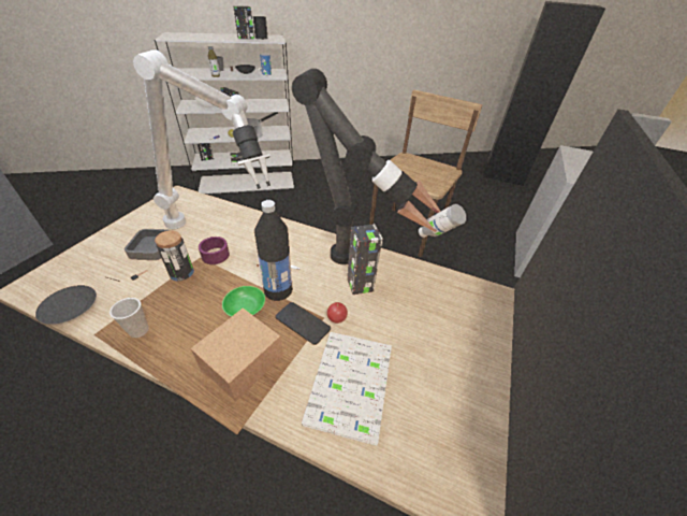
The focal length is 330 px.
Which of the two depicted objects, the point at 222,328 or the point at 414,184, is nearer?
the point at 222,328

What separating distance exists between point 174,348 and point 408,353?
1.994 feet

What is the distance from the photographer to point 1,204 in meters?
1.749

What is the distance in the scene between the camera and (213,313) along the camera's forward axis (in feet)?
3.051

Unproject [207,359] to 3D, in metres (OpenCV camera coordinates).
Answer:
(-0.302, 0.226, 0.728)

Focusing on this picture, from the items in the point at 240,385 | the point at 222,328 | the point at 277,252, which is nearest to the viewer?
the point at 240,385

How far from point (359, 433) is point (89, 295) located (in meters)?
0.847

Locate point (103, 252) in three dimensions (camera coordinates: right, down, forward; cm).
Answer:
(-80.5, -2.0, 109.7)

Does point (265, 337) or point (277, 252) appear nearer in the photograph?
point (265, 337)

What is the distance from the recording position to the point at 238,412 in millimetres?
731

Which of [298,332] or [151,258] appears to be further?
[151,258]

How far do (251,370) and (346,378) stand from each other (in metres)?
0.224

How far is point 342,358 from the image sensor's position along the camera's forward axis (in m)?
0.832

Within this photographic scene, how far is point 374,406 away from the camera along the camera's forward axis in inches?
29.29

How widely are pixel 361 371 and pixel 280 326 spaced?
257 mm

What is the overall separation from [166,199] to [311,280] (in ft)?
1.895

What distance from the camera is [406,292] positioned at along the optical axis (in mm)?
1027

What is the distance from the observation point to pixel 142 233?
1146 mm

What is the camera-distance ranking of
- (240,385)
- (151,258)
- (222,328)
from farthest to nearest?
(151,258), (222,328), (240,385)

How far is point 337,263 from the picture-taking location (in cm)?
110.5

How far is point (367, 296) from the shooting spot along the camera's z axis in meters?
1.009

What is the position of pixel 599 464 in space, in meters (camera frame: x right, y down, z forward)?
(0.317, 0.256, 0.405)

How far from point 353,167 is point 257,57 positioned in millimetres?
2168
